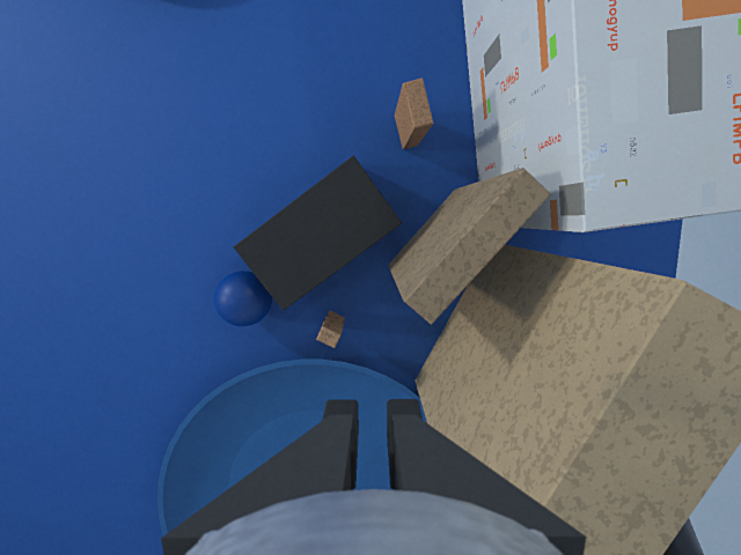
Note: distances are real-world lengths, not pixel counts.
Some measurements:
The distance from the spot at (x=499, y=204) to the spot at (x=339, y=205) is 12.2 cm.
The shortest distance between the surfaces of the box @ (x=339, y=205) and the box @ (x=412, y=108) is 3.6 cm.
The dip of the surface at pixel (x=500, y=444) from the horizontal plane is 90 deg.
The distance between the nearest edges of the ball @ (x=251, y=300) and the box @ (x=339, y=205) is 0.5 cm.
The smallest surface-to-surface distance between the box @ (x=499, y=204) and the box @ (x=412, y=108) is 4.5 cm.
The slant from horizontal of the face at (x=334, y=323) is 90 deg.
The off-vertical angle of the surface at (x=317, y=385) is 73 deg.
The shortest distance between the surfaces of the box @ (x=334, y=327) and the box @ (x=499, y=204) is 5.6 cm.
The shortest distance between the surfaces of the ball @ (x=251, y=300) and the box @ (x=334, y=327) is 4.2 cm.
